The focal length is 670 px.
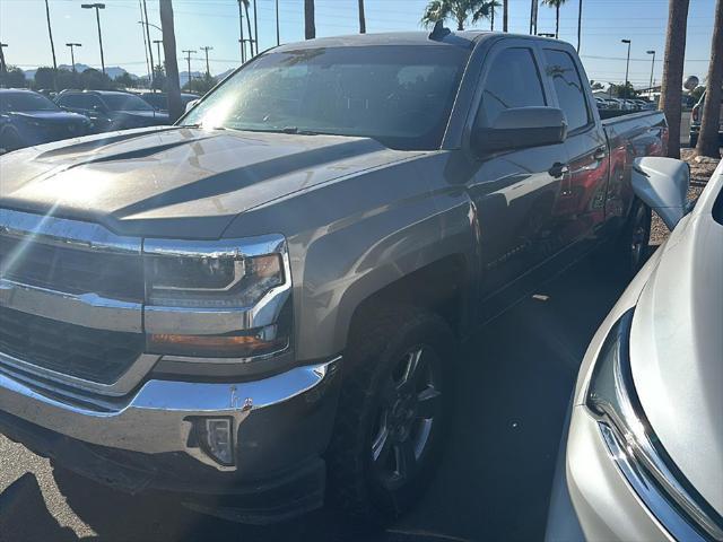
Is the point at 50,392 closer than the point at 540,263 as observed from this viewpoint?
Yes

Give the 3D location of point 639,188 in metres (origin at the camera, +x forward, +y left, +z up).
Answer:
(3.69, -1.54, 0.46)

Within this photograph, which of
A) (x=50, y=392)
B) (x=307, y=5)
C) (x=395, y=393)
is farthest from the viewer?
(x=307, y=5)

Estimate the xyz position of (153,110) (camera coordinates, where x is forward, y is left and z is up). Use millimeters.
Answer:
(18172, 5671, 4380)

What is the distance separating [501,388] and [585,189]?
4.96 feet

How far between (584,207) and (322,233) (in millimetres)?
2887

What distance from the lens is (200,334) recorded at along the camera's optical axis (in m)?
2.03

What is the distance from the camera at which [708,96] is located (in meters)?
12.4

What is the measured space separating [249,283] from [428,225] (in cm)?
93

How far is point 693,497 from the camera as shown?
141 centimetres

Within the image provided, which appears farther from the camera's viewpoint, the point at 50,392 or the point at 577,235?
the point at 577,235

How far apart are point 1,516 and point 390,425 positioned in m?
1.68

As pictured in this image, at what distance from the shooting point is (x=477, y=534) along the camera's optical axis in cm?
273

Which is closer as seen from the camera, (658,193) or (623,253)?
(658,193)

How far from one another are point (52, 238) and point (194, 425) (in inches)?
30.8

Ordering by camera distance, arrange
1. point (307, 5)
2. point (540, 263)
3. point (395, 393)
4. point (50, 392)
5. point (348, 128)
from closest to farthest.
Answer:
point (50, 392)
point (395, 393)
point (348, 128)
point (540, 263)
point (307, 5)

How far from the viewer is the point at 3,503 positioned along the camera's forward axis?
2.89 m

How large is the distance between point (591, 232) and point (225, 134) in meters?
2.80

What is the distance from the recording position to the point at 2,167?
2.71 m

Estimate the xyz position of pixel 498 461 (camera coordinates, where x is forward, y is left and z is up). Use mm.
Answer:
(3246, -667, -925)

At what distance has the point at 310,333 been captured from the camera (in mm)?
2143

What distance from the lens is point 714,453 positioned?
1.41 metres

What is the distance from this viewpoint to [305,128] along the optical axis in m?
3.48
